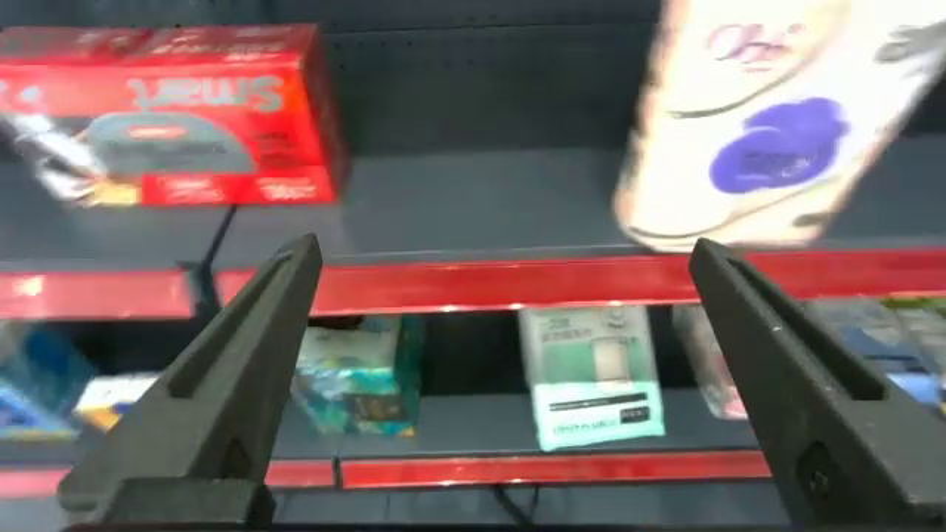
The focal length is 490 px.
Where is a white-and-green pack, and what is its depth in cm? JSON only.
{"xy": [586, 345], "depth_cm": 65.9}
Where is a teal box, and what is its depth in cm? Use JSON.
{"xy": [48, 374], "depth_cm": 61.1}
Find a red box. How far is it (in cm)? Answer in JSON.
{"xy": [158, 117], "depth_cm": 34.7}
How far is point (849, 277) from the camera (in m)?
0.373
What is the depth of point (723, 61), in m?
0.262
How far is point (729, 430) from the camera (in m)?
0.683
